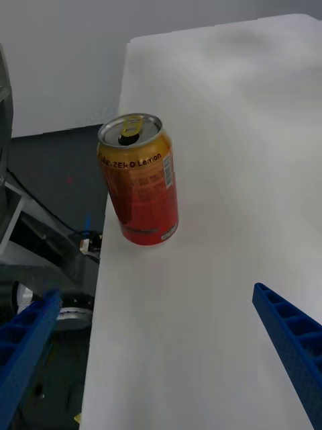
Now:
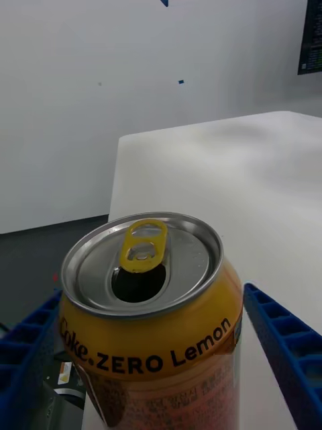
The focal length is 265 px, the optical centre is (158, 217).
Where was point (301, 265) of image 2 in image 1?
[244, 157]
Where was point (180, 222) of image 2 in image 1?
[148, 117]
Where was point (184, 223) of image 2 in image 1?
[150, 118]
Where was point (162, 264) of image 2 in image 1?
[138, 133]
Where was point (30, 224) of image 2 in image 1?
[40, 129]
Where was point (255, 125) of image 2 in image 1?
[261, 33]
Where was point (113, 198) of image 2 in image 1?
[119, 105]
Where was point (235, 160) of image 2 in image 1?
[228, 73]
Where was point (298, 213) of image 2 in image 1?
[260, 123]
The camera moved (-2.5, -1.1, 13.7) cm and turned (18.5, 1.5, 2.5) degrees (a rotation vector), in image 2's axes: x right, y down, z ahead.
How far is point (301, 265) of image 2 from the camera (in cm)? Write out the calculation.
Match in image 1: (244, 157)
Lens distortion: small
Corrected for the turn = (244, 157) rotated by (-18.5, -1.5, -2.5) degrees = (234, 240)
Disparity in x = 234 - 301 = -67 px
Pixels from centre = 234 - 158 = 76 px
Depth = (focal length × move right - pixels from centre × move ahead) / disparity = (265 × (-2.5) - 76 × 13.7) / (-67) = (-662.5 - 1041.2) / (-67) = -1703.7 / (-67) = 25.4 cm
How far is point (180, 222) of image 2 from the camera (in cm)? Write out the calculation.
Match in image 1: (148, 117)
Lens distortion: small
Corrected for the turn = (148, 117) rotated by (-18.5, -1.5, -2.5) degrees = (140, 207)
Disparity in x = 140 - 180 = -40 px
Pixels from centre = 140 - 158 = -18 px
Depth = (focal length × move right - pixels from centre × move ahead) / disparity = (265 × (-2.5) - (-18) × 13.7) / (-40) = (-662.5 - (-246.6)) / (-40) = -415.9 / (-40) = 10.4 cm
